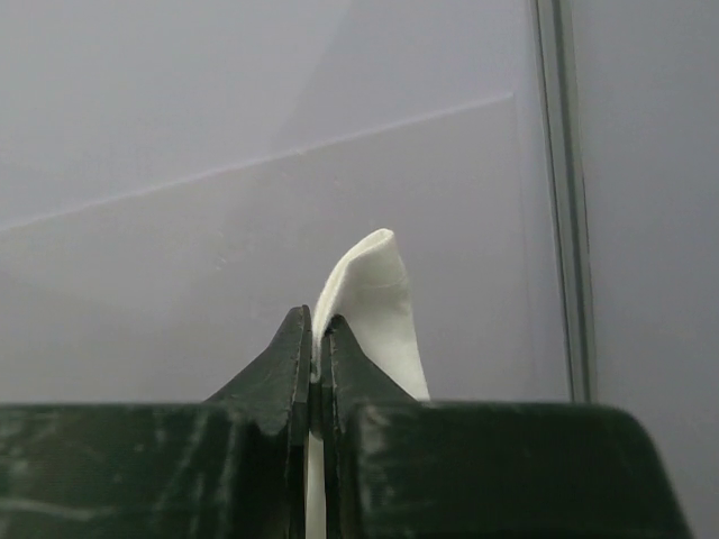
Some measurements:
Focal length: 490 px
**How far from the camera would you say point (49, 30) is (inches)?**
The camera sees point (49, 30) at a depth of 20.8in.

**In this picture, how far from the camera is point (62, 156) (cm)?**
Along the camera's viewing axis, point (62, 156) is 57.8cm out.

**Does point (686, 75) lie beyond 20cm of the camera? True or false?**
true

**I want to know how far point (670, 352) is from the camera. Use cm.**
From the lens, point (670, 352) is about 49.0cm away.

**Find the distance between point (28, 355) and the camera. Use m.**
Along the camera's viewing axis, point (28, 355) is 0.674m out.

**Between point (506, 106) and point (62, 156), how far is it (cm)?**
The 3D distance between point (62, 156) and point (506, 106) comes to 54.8cm.

